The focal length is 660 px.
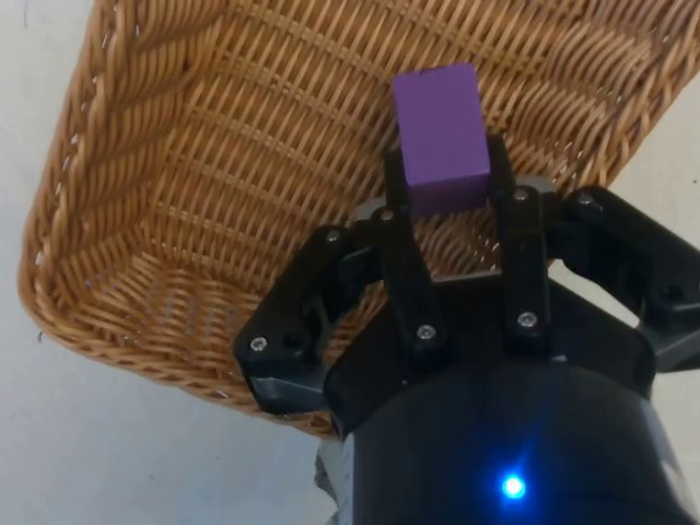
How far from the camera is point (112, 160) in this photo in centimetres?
27.0

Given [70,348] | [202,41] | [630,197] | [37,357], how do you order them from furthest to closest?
1. [37,357]
2. [630,197]
3. [70,348]
4. [202,41]

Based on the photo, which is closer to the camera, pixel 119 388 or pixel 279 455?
pixel 119 388

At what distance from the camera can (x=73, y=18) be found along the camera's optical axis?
28.1cm

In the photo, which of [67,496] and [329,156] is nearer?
[329,156]

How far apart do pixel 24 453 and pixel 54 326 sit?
0.181m

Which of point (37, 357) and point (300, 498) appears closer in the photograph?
point (37, 357)

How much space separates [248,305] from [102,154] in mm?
110

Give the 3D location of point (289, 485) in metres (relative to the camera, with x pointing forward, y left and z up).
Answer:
(0.444, 0.042, -0.140)

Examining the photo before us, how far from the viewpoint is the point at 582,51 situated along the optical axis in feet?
0.874

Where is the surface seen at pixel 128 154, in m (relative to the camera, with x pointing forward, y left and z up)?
(0.278, 0.093, 0.050)

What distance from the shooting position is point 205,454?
1.403 feet

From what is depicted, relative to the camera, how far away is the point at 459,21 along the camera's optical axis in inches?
10.73

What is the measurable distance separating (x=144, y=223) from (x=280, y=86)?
96mm

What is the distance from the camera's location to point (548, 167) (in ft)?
0.904

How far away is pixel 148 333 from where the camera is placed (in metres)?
0.310

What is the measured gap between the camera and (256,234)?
32.3 centimetres

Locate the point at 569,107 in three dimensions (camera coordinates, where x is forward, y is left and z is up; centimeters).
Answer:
(26.8, -8.7, 6.7)

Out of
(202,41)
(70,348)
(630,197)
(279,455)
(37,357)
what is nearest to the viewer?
(202,41)

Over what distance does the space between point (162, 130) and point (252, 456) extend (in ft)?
0.749

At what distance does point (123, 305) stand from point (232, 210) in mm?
67

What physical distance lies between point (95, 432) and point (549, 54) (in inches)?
13.26

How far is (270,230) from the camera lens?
1.059 ft
